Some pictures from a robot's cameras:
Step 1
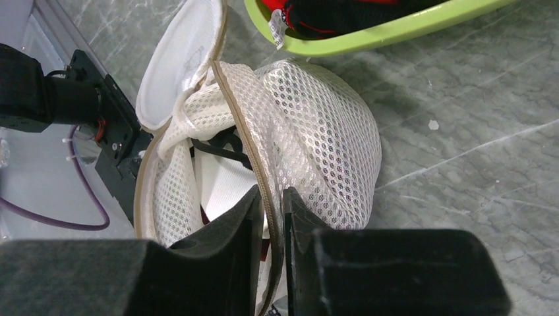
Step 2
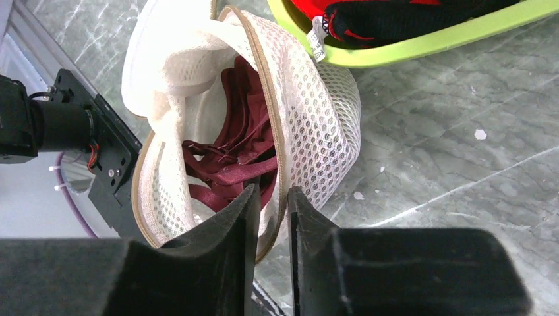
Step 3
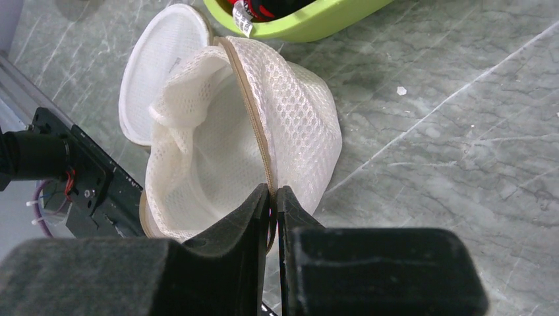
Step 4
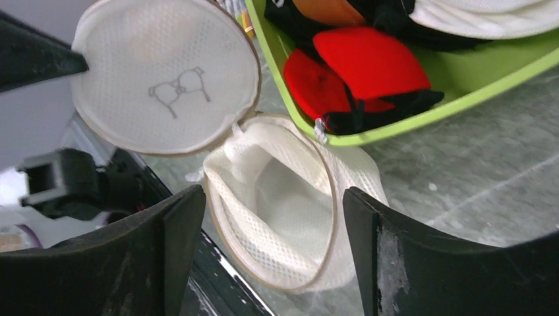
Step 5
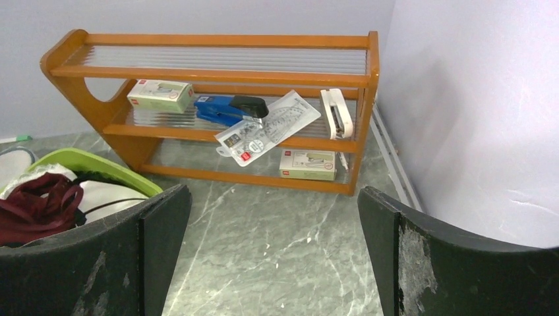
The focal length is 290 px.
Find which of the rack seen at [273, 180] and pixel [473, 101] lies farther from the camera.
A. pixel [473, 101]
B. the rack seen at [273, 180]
B
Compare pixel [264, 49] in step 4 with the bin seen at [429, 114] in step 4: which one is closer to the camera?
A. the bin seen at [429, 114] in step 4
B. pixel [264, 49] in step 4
A
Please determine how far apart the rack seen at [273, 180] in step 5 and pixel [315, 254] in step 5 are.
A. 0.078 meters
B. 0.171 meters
B
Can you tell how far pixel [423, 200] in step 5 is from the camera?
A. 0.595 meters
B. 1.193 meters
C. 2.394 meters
A
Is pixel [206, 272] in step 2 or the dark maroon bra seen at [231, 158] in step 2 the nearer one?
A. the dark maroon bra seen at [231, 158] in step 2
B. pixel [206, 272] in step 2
B
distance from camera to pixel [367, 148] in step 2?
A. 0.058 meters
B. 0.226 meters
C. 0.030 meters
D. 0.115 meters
B
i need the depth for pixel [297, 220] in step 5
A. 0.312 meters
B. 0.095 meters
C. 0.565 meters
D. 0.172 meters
C
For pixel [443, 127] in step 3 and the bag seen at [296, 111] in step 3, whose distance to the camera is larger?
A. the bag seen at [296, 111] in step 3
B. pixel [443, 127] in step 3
B
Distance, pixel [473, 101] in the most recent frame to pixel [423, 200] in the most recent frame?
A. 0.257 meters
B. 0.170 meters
A
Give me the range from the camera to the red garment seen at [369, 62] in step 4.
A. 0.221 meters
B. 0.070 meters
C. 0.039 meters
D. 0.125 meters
A
